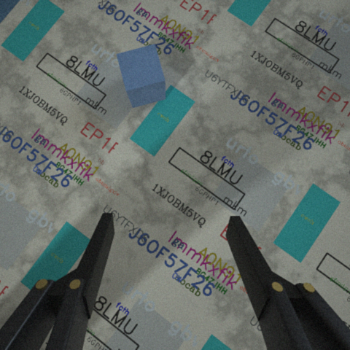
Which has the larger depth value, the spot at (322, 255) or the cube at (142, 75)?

the spot at (322, 255)

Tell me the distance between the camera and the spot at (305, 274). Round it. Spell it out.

twenty-three centimetres

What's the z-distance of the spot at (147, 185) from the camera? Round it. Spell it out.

twenty-three centimetres

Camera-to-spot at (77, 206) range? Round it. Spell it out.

twenty-two centimetres

